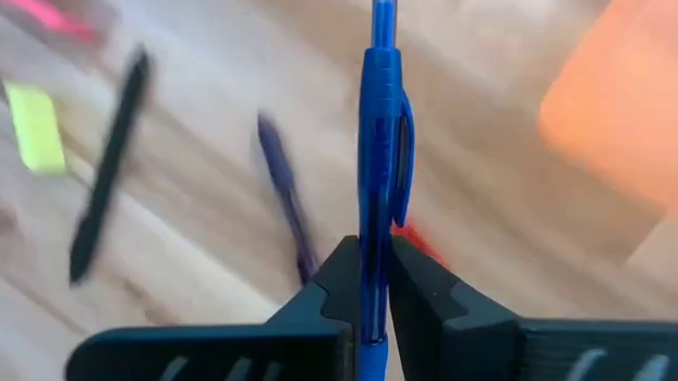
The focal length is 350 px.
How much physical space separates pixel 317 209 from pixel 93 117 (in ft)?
0.479

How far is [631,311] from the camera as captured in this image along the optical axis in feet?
0.603

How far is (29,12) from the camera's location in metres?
0.210

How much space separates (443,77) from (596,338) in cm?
17.3

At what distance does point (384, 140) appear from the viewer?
3.63 inches

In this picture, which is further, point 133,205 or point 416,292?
point 133,205

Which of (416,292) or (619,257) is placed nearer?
(416,292)

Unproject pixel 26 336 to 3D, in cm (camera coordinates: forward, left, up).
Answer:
(22.4, 19.7, -9.3)

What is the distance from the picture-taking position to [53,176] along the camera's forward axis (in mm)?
216

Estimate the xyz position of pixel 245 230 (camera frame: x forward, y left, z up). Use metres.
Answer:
(0.204, 0.053, -0.023)

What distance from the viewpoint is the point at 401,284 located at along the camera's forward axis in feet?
0.269

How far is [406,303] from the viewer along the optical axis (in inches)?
3.10

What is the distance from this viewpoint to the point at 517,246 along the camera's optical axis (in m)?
0.188

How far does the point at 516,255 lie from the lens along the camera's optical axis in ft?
0.618

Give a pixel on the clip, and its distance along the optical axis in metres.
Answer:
(403, 142), 0.096 metres

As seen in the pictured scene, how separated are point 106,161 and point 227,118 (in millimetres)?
78

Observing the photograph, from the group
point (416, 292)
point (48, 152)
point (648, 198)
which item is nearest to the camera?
point (416, 292)

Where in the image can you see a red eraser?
[421, 244]

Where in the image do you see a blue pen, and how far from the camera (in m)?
[376, 124], 0.091 m

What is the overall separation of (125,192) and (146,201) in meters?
0.014
